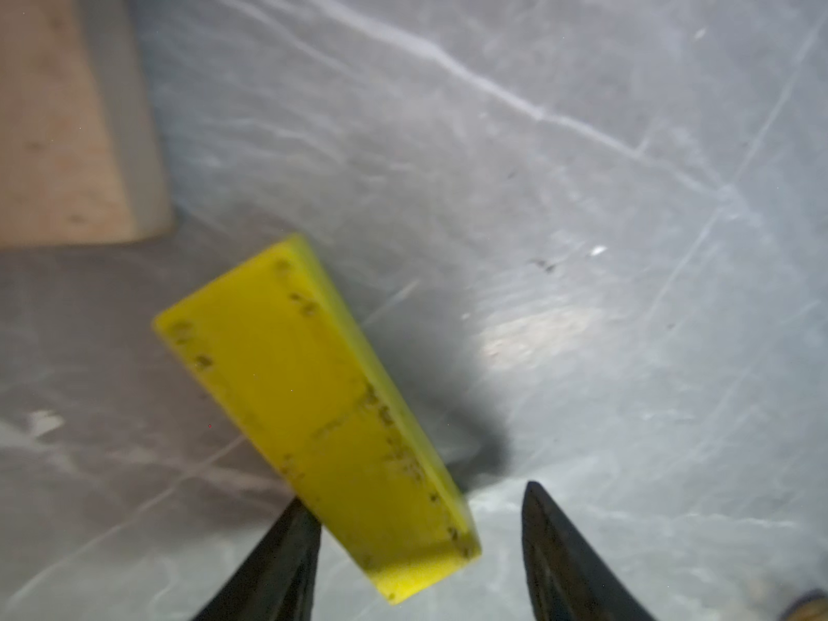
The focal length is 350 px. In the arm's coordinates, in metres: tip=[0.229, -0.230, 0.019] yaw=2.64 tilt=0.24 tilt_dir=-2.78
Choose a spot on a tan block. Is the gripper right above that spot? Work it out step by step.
Tan block: pixel (30, 135)
Where the gripper would land: (424, 501)
Gap right in the image ≈ -0.062 m
Gap up in the image ≈ 0.084 m
Image right, in the arm's axes = (cos(yaw), sin(yaw)) = (cos(2.64), sin(2.64)) = (-0.877, 0.481)
Image up, in the arm's axes = (-sin(yaw), cos(yaw)) = (-0.481, -0.877)
Move = gap right * image right + gap up * image up = -0.062 * (-0.877, 0.481) + 0.084 * (-0.481, -0.877) = (0.014, -0.103) m
Goal = tip + move = (0.229, -0.230) + (0.014, -0.103) = (0.243, -0.333) m
Distance to move = sqrt(0.014^2 + (-0.103)^2) = 0.104 m
Lined up (within 0.02 m)? 0.104 >= 0.02, so no
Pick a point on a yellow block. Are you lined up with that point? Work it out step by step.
Yellow block: pixel (315, 409)
Where the gripper would land: (424, 501)
Gap right in the image ≈ -0.025 m
Gap up in the image ≈ 0.037 m
Image right, in the arm's axes = (cos(yaw), sin(yaw)) = (cos(2.64), sin(2.64)) = (-0.877, 0.481)
Image up, in the arm's axes = (-sin(yaw), cos(yaw)) = (-0.481, -0.877)
Move = gap right * image right + gap up * image up = -0.025 * (-0.877, 0.481) + 0.037 * (-0.481, -0.877) = (0.004, -0.044) m
Goal = tip + move = (0.229, -0.230) + (0.004, -0.044) = (0.233, -0.274) m
Distance to move = sqrt(0.004^2 + (-0.044)^2) = 0.044 m
Lined up (within 0.02 m)? 0.044 >= 0.02, so no
